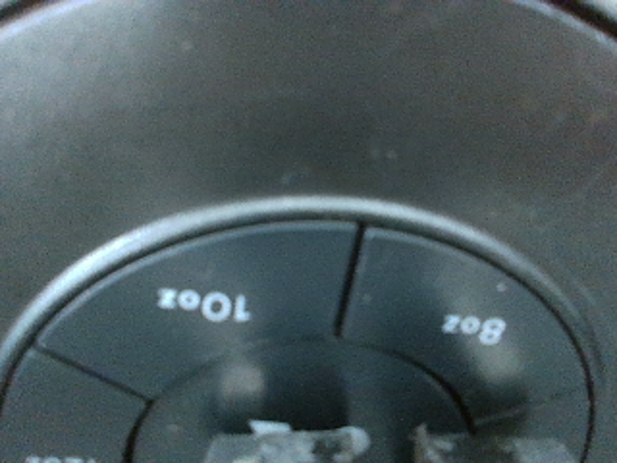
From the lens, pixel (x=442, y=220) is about 53 millimeters away.
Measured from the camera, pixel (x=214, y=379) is 60 millimeters away.
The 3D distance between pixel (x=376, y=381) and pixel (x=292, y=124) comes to 29 millimeters.
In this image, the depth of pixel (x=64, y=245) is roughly 52 millimeters.
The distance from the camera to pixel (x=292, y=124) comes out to 48 millimeters.
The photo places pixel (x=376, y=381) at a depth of 62 millimeters.
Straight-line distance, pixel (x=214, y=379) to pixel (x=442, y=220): 28 millimeters.
